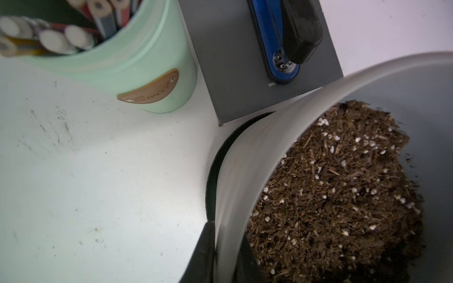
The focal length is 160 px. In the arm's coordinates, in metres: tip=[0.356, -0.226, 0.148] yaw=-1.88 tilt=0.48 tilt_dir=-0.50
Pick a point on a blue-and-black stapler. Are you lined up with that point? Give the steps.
Blue-and-black stapler: at (287, 49)
Where the gripper would land: (223, 229)
Offset right in the picture ≈ 0.069 m
Offset up in the picture ≈ 0.134 m
Picture right, in the arm's axes = (cos(yaw), sin(yaw)) = (cos(-1.88), sin(-1.88)) = (-0.304, -0.953)
Picture up, in the arm's axes = (-sin(yaw), cos(yaw)) = (0.953, -0.304)
Move = offset right * picture right + offset up * picture up = 0.069 * (-0.304, -0.953) + 0.134 * (0.953, -0.304) = (0.107, -0.106) m
Goal = tip + move = (0.356, -0.226) + (0.107, -0.106) = (0.463, -0.332) m
Distance to move = sqrt(0.107^2 + (-0.106)^2) = 0.151 m
Lined up (within 0.02 m)? 0.151 >= 0.02, so no
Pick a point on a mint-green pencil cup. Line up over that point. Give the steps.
Mint-green pencil cup: at (136, 73)
Where the gripper would land: (223, 229)
Offset right in the picture ≈ -0.057 m
Offset up in the picture ≈ 0.093 m
Picture right, in the arm's axes = (cos(yaw), sin(yaw)) = (cos(-1.88), sin(-1.88)) = (-0.304, -0.953)
Picture up, in the arm's axes = (-sin(yaw), cos(yaw)) = (0.953, -0.304)
Move = offset right * picture right + offset up * picture up = -0.057 * (-0.304, -0.953) + 0.093 * (0.953, -0.304) = (0.106, 0.026) m
Goal = tip + move = (0.356, -0.226) + (0.106, 0.026) = (0.462, -0.200) m
Distance to move = sqrt(0.106^2 + 0.026^2) = 0.109 m
Already lined up (within 0.02 m)? 0.109 >= 0.02, so no
